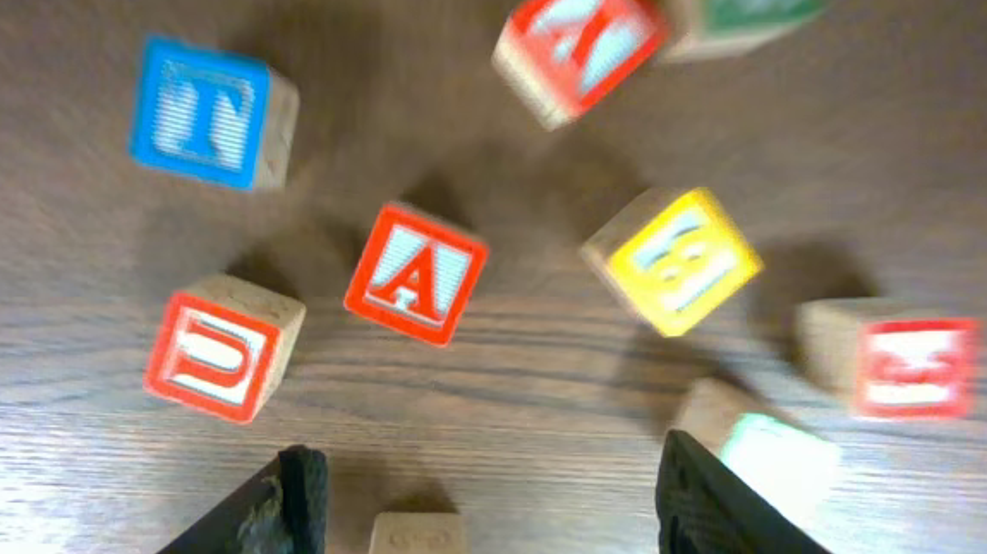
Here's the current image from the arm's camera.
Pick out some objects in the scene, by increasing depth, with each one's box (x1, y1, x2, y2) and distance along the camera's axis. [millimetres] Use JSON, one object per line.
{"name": "wooden block", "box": [130, 38, 299, 190], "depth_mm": 139}
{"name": "wooden block", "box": [345, 202, 487, 346], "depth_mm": 148}
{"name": "wooden block", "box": [144, 274, 306, 424], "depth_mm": 149}
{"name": "wooden block", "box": [582, 189, 762, 336], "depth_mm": 150}
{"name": "wooden block", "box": [796, 298, 978, 419], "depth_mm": 159}

